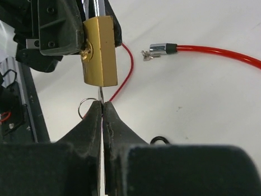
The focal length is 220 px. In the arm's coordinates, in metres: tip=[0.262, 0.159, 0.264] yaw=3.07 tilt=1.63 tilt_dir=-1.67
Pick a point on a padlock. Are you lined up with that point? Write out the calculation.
Padlock: at (100, 58)
Where the gripper would land if lowered vertically: (103, 105)
Offset right in the picture ≈ 0.016 m
Offset up in the picture ≈ 0.000 m
Picture right, in the arm's axes = (cos(yaw), sin(yaw)) = (cos(3.07), sin(3.07)) = (-0.997, 0.072)
Picture up, in the arm's axes = (-sin(yaw), cos(yaw)) = (-0.072, -0.997)
Move = offset right × picture right + offset up × picture up = 0.016 × (-0.997, 0.072) + 0.000 × (-0.072, -0.997) = (-0.016, 0.001) m
New position = tip + move = (0.262, 0.159) + (-0.016, 0.001) = (0.246, 0.160) m
Length of the move = √((-0.016)² + 0.001²) = 0.016 m
Lined up (within 0.02 m)? 0.016 < 0.02, so yes
